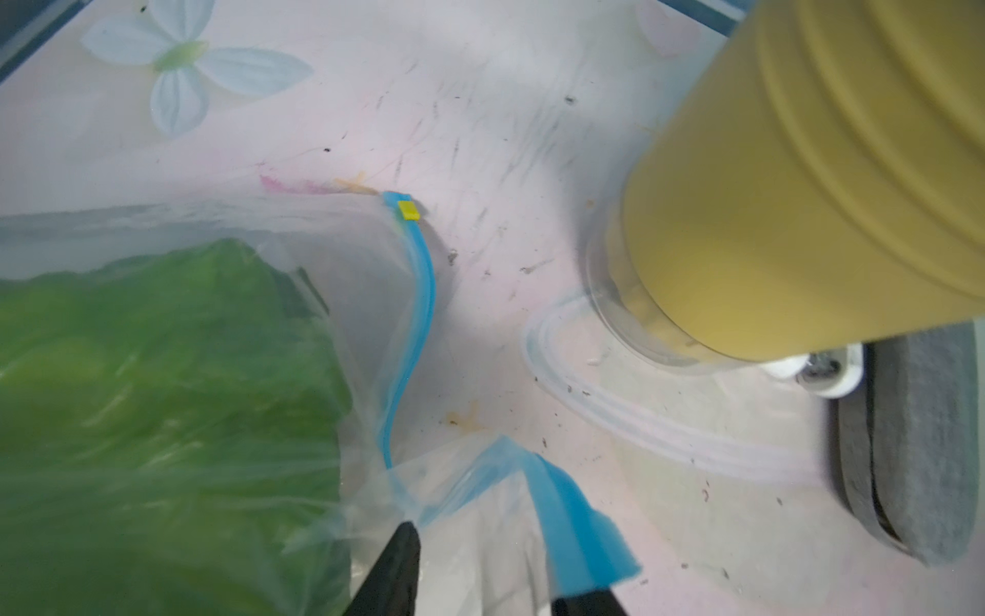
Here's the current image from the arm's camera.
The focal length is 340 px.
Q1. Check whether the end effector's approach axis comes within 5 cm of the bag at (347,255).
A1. no

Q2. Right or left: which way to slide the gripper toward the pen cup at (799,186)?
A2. right

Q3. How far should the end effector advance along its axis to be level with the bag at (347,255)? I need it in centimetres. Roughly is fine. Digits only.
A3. 11

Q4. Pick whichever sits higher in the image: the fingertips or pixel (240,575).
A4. the fingertips

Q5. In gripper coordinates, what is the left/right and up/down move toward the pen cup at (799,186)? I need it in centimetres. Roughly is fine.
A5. right: 7, up: 8

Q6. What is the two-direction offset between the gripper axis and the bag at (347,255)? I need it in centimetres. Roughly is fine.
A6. left: 7, up: 4

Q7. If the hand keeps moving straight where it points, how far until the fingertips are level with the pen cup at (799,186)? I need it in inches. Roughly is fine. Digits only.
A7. 1

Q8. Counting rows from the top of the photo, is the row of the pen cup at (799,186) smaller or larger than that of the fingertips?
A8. smaller

